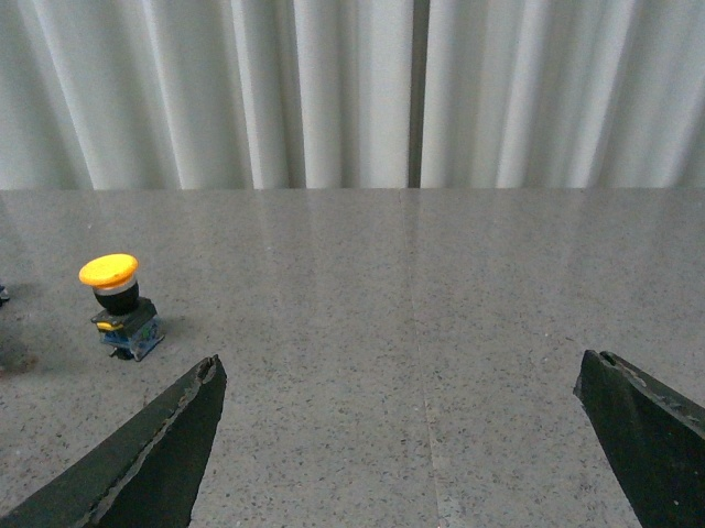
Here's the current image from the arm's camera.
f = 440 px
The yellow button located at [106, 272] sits 280 mm from the gripper's fingertips.
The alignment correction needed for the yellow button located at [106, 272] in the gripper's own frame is 184 mm left and 88 mm down.
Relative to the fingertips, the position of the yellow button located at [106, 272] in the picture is higher.
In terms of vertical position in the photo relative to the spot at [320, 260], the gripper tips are further down.
